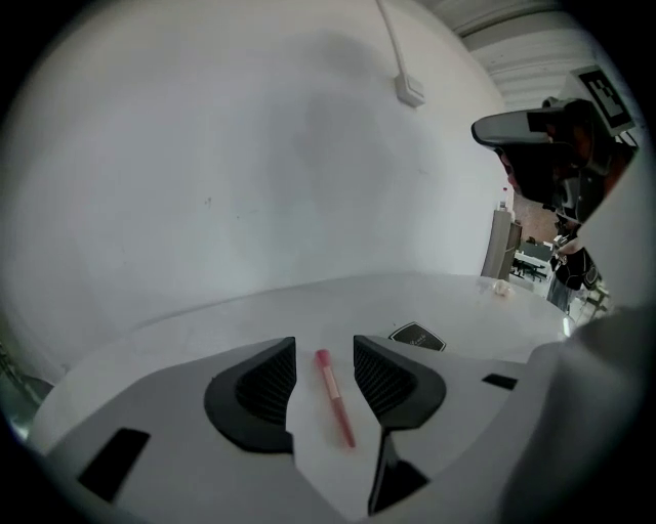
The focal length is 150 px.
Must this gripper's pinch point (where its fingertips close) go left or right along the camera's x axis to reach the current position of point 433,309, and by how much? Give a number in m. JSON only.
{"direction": "right", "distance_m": 0.213}

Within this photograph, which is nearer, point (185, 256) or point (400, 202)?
point (185, 256)

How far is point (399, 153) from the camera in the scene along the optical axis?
1.161 feet

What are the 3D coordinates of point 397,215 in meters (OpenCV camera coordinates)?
(0.207, -0.136, 0.415)

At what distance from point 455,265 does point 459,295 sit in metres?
0.48

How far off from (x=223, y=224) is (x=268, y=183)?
0.12 meters

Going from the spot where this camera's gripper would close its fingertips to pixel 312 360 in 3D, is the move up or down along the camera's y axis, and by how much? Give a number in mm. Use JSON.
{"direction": "down", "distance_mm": 84}

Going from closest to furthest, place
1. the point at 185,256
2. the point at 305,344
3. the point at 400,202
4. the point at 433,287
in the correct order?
the point at 305,344
the point at 185,256
the point at 433,287
the point at 400,202

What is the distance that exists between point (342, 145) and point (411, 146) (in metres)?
0.24

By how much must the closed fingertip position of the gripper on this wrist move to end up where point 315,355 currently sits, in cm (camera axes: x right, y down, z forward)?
(-2.3, 7.9, 8.9)

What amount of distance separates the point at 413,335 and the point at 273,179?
38.0 centimetres

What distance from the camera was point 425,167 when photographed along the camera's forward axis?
0.40 m

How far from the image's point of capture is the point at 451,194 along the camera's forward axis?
488mm

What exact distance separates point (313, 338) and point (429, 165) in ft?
1.97

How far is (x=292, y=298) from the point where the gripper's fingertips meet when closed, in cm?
24.1

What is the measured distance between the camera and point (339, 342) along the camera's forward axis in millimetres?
220

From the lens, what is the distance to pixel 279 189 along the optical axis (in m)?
0.29

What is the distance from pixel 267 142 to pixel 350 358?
1.321 feet

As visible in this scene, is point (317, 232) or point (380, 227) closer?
point (317, 232)

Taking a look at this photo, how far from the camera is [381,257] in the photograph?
44.2 cm

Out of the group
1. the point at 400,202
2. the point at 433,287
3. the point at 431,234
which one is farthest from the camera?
the point at 431,234

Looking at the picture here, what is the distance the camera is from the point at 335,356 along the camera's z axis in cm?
19.6

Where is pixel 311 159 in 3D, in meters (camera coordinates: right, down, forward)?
(-0.031, -0.218, 0.289)

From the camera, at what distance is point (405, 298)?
320 millimetres

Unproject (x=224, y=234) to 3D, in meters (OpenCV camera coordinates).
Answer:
(-0.204, -0.055, 0.277)

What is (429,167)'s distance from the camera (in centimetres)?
40.7

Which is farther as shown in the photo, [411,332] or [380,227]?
[380,227]
